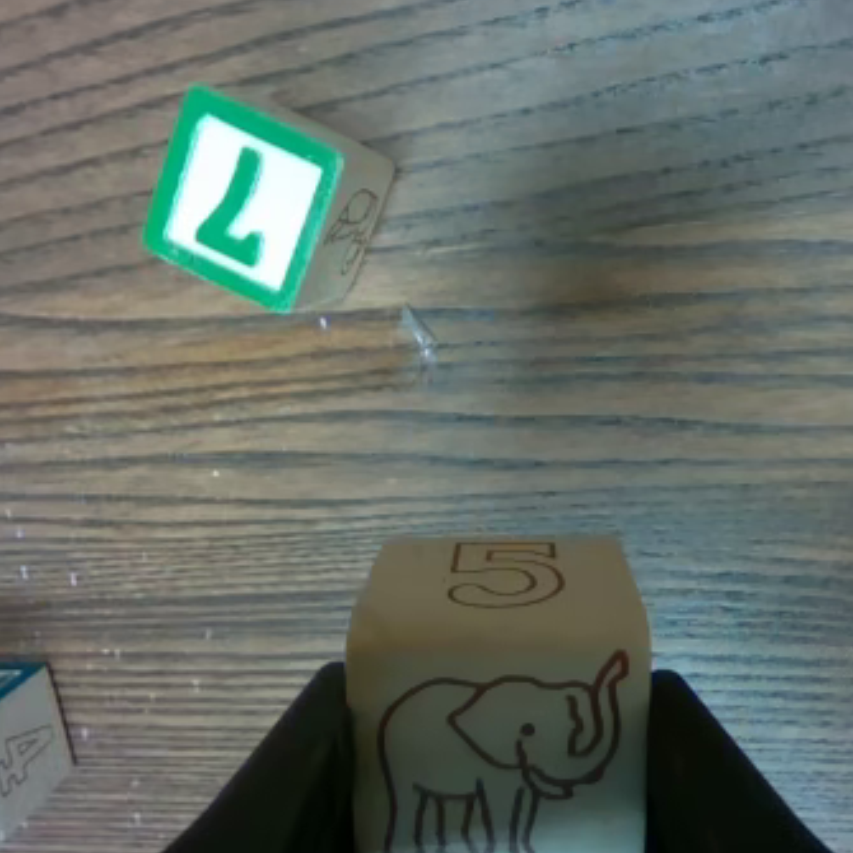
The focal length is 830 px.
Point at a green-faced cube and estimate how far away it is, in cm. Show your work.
Pixel: (271, 192)
Opposite edges: (163, 166), (365, 243)
Apparent size = √((365 - 163)² + (243 - 166)²) = 216 px
Actual size ≈ 3.7 cm
Depth = focal length · actual size / apparent size = 830 · 3.7 / 216 = 14.2 cm
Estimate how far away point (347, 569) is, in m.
0.19
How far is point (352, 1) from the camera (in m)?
0.16
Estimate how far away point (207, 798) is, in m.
0.21
